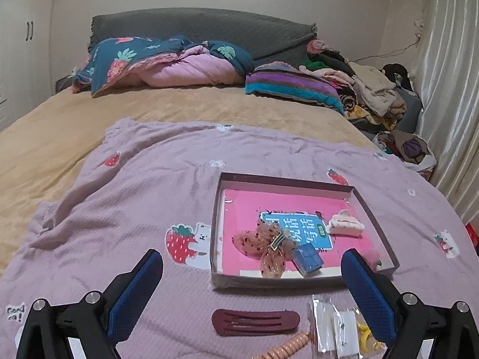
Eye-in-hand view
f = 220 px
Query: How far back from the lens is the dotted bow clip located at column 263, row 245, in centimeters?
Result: 31.2 centimeters.
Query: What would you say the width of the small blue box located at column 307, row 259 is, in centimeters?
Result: 3.9 centimeters.
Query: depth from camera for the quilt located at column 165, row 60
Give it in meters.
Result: 0.983 meters.
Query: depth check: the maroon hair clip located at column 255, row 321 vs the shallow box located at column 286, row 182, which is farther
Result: The shallow box.
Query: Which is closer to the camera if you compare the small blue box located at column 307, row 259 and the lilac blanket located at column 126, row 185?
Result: The small blue box.
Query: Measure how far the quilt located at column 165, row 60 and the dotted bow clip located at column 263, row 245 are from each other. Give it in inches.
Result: 45.0 inches.
